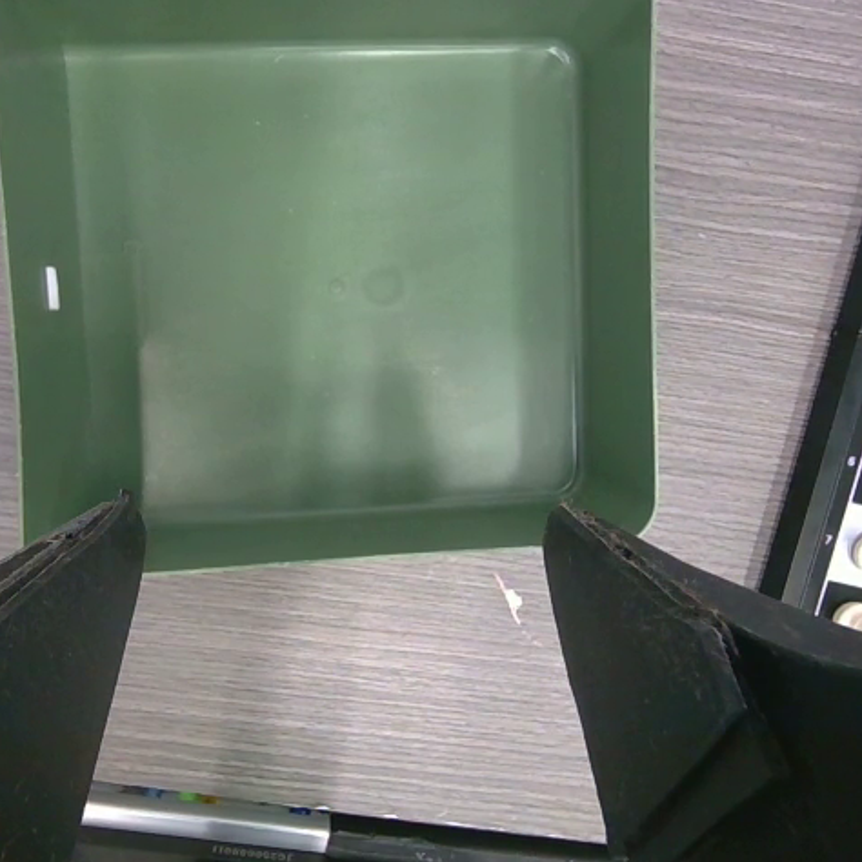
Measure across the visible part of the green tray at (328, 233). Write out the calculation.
True size ~ 19.5 cm
Opposite edges: (11, 282), (649, 275)
Size in the image = sqrt((649 - 11)**2 + (282 - 275)**2) = 638 px
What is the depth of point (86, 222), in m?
0.263
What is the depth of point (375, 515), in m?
0.276
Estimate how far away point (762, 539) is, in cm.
29.0
